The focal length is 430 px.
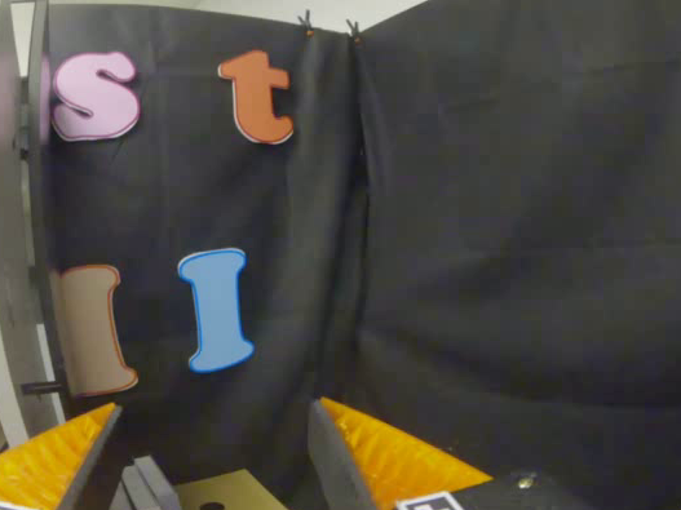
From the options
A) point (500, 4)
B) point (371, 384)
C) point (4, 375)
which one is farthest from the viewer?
point (371, 384)

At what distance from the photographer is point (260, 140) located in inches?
34.63

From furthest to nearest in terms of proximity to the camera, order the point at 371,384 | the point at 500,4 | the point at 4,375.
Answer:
1. the point at 371,384
2. the point at 500,4
3. the point at 4,375

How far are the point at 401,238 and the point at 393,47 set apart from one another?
54.2 centimetres

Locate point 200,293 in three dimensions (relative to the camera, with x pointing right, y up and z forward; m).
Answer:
(-0.288, -0.094, 0.829)

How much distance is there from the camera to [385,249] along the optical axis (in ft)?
3.272

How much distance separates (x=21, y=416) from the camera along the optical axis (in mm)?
176

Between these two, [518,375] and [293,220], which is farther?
[293,220]

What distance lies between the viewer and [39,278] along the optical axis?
0.367 metres

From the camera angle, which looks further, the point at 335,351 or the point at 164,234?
the point at 335,351

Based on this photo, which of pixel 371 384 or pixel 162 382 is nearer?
pixel 162 382

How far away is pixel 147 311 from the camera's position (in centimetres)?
76.7

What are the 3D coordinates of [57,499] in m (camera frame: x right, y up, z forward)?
(-0.063, -0.073, 0.070)

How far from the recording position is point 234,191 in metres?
0.857

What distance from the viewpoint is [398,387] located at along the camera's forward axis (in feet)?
3.144

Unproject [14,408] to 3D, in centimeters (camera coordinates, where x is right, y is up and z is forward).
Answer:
(-18.0, -10.9, 17.3)

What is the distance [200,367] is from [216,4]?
7.674 ft

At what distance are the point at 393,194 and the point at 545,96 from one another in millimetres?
441

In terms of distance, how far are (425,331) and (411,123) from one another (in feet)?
1.734

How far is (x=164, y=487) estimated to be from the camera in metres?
0.520

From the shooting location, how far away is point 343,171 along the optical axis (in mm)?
973

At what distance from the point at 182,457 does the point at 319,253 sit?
65.9 centimetres

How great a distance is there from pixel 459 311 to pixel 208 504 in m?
0.753
